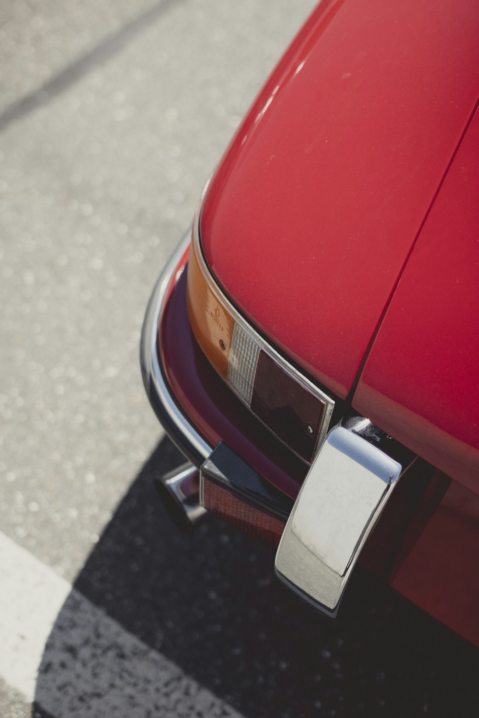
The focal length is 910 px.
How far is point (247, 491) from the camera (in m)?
0.928
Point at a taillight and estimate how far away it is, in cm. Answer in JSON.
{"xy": [254, 364], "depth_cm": 91.7}
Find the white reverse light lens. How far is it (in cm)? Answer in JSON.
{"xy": [242, 363], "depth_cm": 93.5}
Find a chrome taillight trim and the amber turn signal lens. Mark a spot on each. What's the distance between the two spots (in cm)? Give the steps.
Chrome taillight trim: pixel (257, 334), depth ~ 89.3 cm
Amber turn signal lens: pixel (209, 318), depth ~ 95.8 cm
Difference in the image plane ~ 5.3 cm
Depth difference = 95.8 - 89.3 = 6.5 cm
Distance = sqrt(difference in the image plane**2 + depth difference**2) = sqrt(5.3**2 + 6.5**2) = 8.4 cm
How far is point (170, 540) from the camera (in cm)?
120.5
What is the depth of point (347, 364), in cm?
84.6
